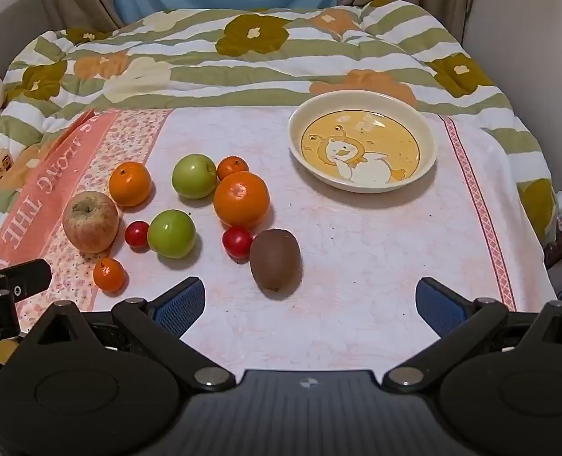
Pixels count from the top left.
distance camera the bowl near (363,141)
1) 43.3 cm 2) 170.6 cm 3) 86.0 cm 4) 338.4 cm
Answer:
1) 43.3 cm
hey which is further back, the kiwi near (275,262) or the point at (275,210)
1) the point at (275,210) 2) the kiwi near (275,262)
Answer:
1) the point at (275,210)
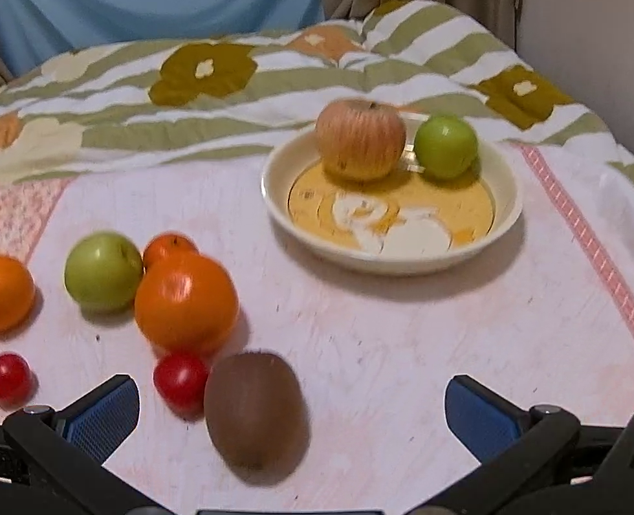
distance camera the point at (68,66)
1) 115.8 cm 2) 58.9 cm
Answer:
1) 115.8 cm
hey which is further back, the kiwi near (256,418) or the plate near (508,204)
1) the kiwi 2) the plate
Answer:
2) the plate
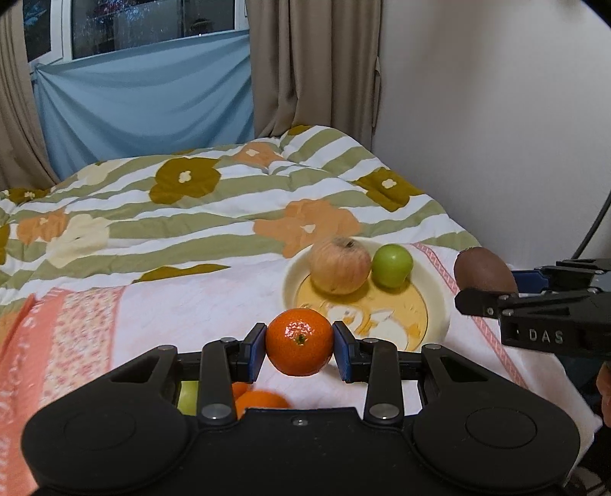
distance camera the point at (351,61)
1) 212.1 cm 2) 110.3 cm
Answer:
2) 110.3 cm
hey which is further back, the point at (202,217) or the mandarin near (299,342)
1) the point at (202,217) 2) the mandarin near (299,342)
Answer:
1) the point at (202,217)
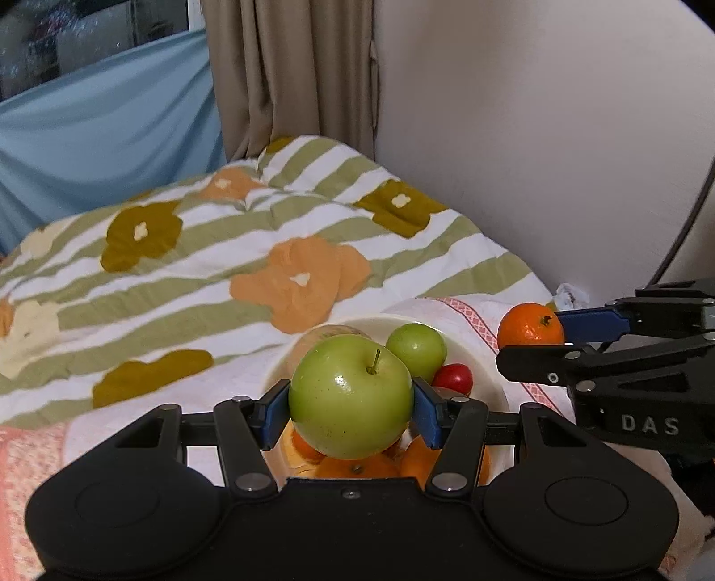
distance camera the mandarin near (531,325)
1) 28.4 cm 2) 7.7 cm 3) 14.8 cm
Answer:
3) 14.8 cm
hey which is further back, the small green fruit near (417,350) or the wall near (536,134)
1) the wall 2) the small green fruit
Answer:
1) the wall
